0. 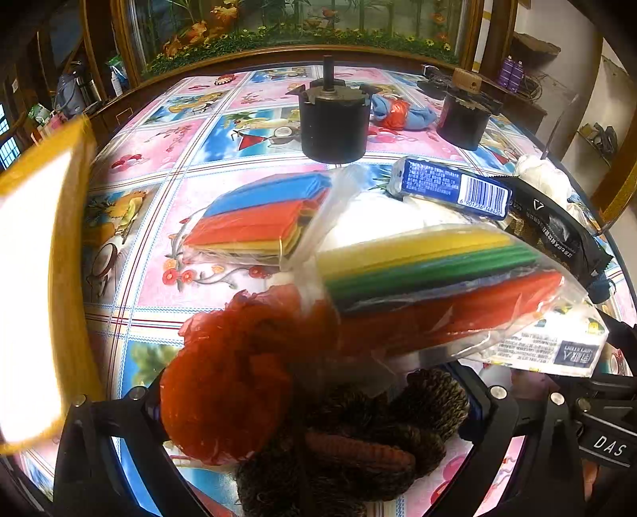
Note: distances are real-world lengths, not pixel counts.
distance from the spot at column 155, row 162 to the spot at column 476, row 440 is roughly 0.33 m
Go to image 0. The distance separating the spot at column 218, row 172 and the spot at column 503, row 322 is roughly 0.22 m.
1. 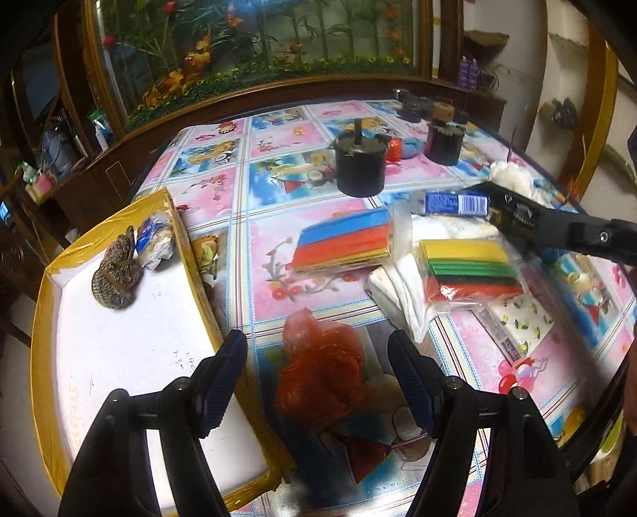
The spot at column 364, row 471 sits 0.11 m from the camera.
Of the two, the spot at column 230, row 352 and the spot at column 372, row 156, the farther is the spot at column 372, row 156.
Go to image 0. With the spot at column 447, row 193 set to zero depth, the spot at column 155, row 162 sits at 0.09 m.
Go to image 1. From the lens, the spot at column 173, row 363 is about 0.16 m away.
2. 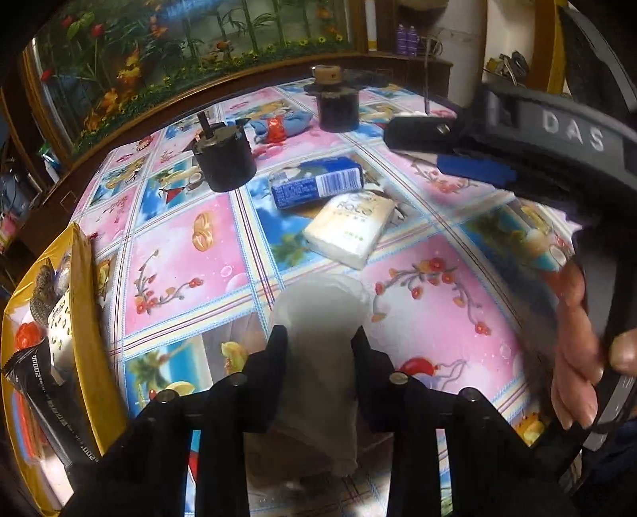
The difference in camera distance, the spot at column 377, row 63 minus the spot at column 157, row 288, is 0.84 m.
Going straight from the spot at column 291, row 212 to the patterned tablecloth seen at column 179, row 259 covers 0.11 m.
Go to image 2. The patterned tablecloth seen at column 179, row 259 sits 0.20 m from the camera.
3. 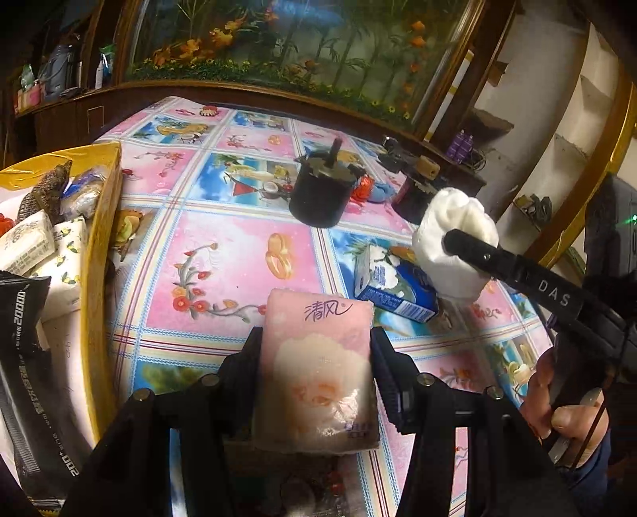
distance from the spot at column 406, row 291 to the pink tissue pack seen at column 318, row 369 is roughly 0.12 m
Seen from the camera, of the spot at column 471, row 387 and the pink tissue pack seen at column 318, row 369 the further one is the spot at column 471, row 387.
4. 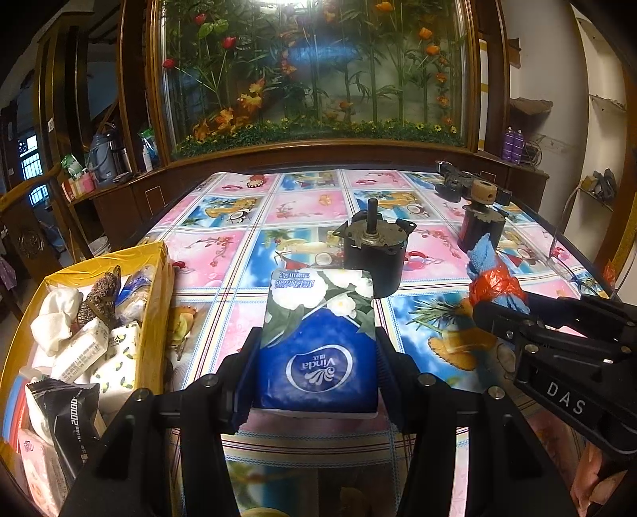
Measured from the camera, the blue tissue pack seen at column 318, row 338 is 0.10 m away.
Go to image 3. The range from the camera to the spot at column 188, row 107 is 0.42 m.
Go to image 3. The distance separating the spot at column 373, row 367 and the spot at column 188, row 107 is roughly 0.62 m.
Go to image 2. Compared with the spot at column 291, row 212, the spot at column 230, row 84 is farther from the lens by 0.69 m.
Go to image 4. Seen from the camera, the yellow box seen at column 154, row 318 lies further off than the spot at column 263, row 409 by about 0.08 m.
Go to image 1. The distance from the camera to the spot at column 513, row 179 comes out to 0.23 m.
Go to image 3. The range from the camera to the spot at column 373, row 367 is 0.10 m.
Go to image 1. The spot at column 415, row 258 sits 0.16 m from the camera.
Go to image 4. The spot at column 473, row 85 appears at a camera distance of 0.89 m.
